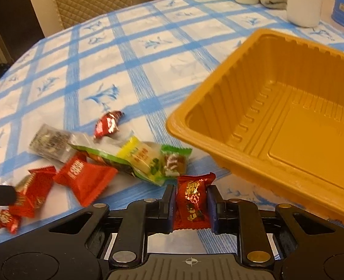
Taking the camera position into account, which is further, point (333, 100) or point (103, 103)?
point (103, 103)

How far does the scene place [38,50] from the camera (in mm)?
533

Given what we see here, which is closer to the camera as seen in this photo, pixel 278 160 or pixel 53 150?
pixel 278 160

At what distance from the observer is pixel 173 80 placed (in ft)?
1.053

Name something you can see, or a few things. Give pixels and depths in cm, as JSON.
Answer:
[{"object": "empty orange tray", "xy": [314, 138], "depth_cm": 21.7}, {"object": "small red candy", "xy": [193, 187], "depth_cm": 13.2}]

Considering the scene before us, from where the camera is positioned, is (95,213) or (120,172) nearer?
(95,213)

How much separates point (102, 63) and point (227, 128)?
276 mm

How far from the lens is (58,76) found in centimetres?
39.8

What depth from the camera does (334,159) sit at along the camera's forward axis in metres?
0.196

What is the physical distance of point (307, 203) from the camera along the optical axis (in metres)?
0.161

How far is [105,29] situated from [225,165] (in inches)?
19.08

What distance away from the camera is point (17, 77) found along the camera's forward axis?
45.0cm

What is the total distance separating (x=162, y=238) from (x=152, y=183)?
5.6 centimetres

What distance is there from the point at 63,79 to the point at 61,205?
262mm

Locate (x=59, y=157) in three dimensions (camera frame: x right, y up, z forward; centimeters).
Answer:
(-12.8, -2.0, 23.8)

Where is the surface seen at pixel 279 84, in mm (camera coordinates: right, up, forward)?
(146, 76, 281)

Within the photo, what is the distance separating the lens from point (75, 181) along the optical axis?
205mm

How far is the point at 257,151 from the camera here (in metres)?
0.222
